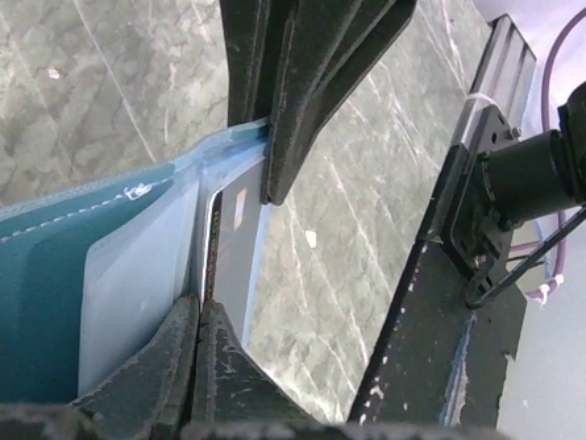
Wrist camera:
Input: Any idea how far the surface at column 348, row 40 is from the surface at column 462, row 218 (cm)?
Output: About 30.1 cm, straight-line.
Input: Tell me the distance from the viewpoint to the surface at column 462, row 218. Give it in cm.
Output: 44.1 cm or so.
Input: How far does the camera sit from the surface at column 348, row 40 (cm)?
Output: 16.5 cm from the camera.
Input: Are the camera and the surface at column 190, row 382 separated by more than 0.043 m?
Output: Yep.
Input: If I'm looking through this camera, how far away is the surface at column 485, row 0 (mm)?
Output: 692 mm.
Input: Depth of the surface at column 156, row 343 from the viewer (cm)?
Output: 10.6 cm.
